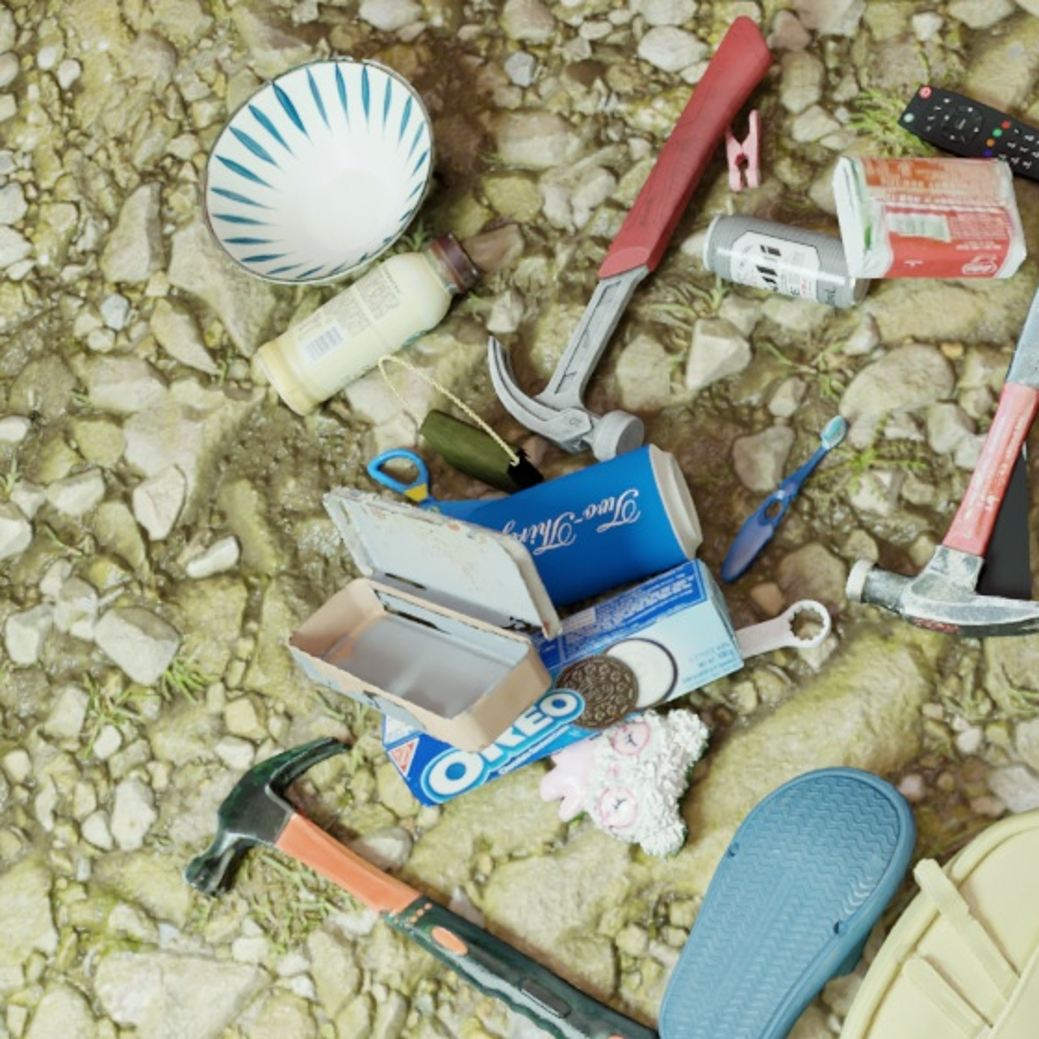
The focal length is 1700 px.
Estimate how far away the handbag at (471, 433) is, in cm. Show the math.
Opposite edges: (378, 364), (525, 489)
Real span ~ 12.3 cm
Span in pixels = sqrt((525 - 378)**2 + (489 - 364)**2) = 193 px
Depth = focal length * real span / span in pixels = 1700 * 12.3 / 193 = 108.3 cm
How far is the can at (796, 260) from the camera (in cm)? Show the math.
Opposite edges: (705, 246), (867, 284)
Real span ~ 11.1 cm
Span in pixels = sqrt((867 - 705)**2 + (284 - 246)**2) = 166 px
Depth = focal length * real span / span in pixels = 1700 * 11.1 / 166 = 113.7 cm
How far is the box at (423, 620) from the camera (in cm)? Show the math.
Opposite edges: (312, 614), (549, 687)
Real span ~ 15.3 cm
Span in pixels = sqrt((549 - 312)**2 + (687 - 614)**2) = 248 px
Depth = focal length * real span / span in pixels = 1700 * 15.3 / 248 = 104.9 cm
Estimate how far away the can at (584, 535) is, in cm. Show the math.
Opposite edges: (450, 517), (673, 455)
Real span ~ 14.9 cm
Span in pixels = sqrt((673 - 450)**2 + (517 - 455)**2) = 231 px
Depth = focal length * real span / span in pixels = 1700 * 14.9 / 231 = 109.7 cm
